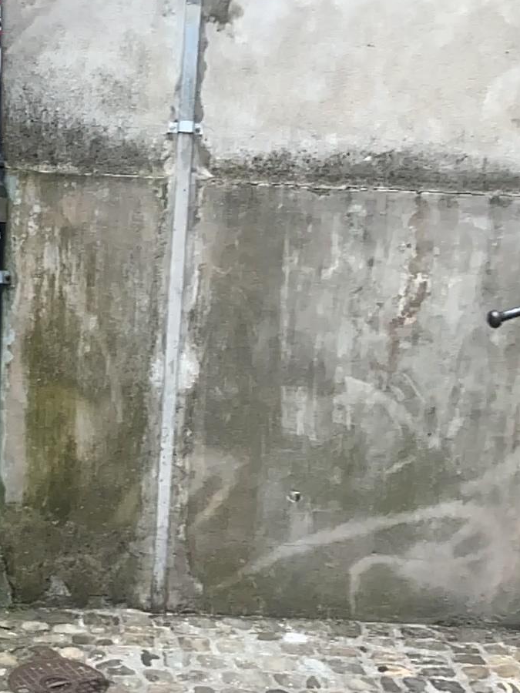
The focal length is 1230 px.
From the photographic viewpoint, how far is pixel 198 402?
11.8ft

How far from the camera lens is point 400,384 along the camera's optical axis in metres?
3.67

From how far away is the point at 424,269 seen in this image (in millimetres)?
3665

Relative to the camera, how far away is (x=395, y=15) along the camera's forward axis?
3.64 meters

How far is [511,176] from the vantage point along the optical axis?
3.69m

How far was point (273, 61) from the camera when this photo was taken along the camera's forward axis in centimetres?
359

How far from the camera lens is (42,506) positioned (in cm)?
356

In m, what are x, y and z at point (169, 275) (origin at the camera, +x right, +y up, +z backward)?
(-0.26, 0.20, -3.56)

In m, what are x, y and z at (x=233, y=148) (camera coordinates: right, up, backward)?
(-0.08, 0.56, -3.58)

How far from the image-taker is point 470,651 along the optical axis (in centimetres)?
357

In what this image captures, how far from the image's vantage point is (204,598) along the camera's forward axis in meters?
3.64

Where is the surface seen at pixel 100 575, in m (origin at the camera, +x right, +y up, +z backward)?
(-0.47, -0.68, -3.59)
